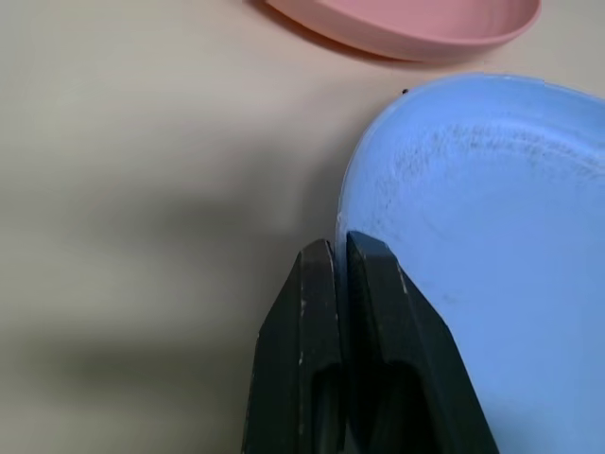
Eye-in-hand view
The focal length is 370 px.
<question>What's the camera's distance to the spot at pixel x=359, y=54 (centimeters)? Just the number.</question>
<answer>17.4</answer>
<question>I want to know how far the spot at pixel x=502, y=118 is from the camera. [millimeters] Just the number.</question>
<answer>154</answer>
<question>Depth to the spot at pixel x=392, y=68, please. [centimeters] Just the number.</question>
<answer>17.5</answer>
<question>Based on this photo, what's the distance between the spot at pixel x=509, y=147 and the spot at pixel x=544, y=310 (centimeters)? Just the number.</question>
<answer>7.1</answer>
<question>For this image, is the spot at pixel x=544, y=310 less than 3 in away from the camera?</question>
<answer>no</answer>
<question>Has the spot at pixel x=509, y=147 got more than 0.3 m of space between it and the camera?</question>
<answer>no</answer>
